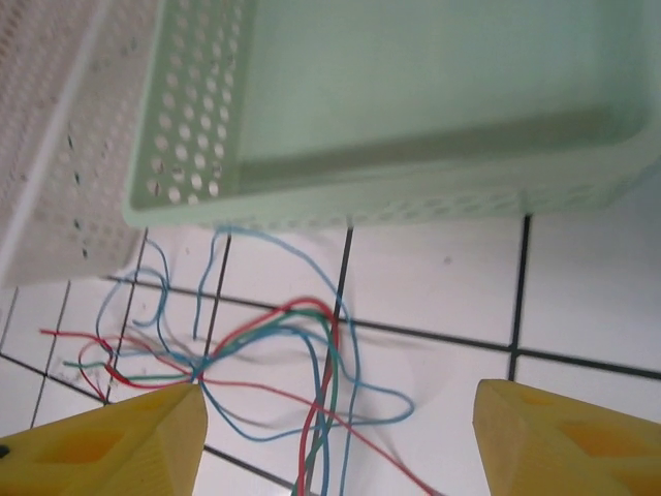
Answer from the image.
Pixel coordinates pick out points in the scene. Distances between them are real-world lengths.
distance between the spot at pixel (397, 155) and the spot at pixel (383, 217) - 0.051 m
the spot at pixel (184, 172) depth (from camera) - 0.268 m
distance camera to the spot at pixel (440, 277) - 0.220 m
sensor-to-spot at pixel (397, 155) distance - 0.247 m
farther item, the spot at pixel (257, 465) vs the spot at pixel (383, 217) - The spot at pixel (257, 465)
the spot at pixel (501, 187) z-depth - 0.136 m
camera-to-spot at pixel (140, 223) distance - 0.226 m
